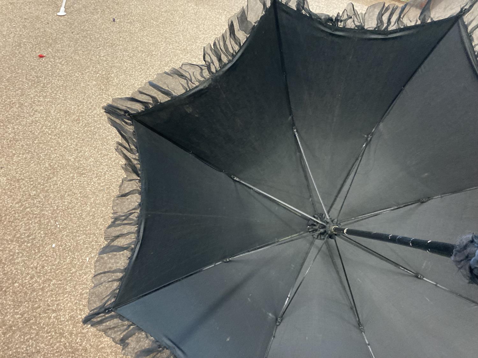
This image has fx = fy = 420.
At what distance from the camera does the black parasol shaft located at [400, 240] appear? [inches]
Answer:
around 24.6 inches
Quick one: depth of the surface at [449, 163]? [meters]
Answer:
around 0.803 meters
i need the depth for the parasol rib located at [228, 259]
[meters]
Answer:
around 0.782 meters
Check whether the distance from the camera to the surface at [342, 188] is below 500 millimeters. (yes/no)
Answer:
no
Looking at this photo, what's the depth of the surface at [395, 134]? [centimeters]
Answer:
around 83.3 centimeters
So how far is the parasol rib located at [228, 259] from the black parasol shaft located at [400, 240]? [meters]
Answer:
around 0.308 meters
